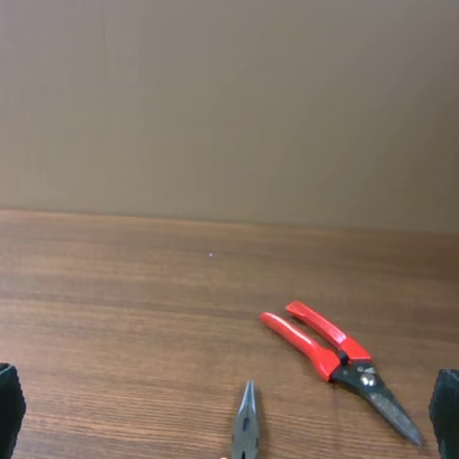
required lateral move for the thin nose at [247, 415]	Right.
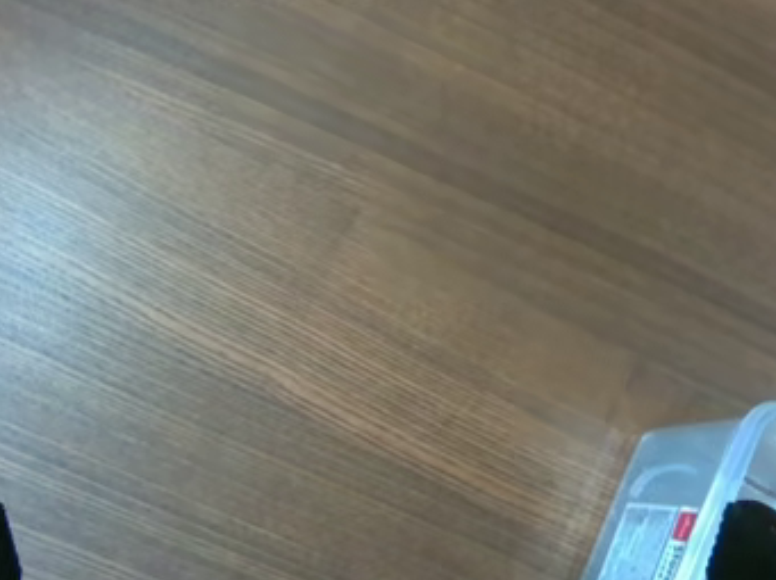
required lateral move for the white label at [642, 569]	Right.
